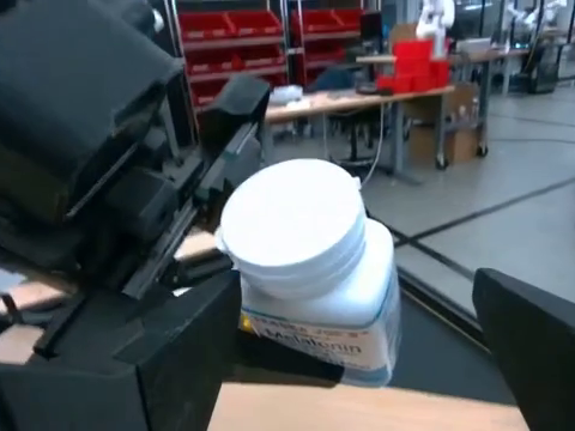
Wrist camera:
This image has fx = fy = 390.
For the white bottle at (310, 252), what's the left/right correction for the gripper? 0.013 m to the left.
